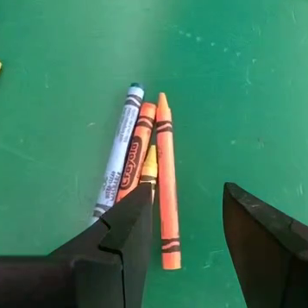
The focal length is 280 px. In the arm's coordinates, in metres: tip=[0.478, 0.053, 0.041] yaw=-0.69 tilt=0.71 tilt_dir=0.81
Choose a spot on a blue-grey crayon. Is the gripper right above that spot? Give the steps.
Blue-grey crayon: at (118, 153)
Spot straight below the gripper: (182, 211)
Offset right in the image: about -0.034 m
Offset up in the image: about 0.028 m
Image right, in the arm's axes = (cos(yaw), sin(yaw)) = (cos(-0.69), sin(-0.69)) = (0.771, -0.637)
Image up, in the arm's axes = (-sin(yaw), cos(yaw)) = (0.637, 0.771)
Move = offset right * image right + offset up * image up = -0.034 * (0.771, -0.637) + 0.028 * (0.637, 0.771) = (-0.008, 0.043) m
Goal = tip + move = (0.478, 0.053) + (-0.008, 0.043) = (0.470, 0.096) m
Length of the move = sqrt((-0.008)^2 + 0.043^2) = 0.044 m
Lined up (within 0.02 m)? 0.044 >= 0.02, so no
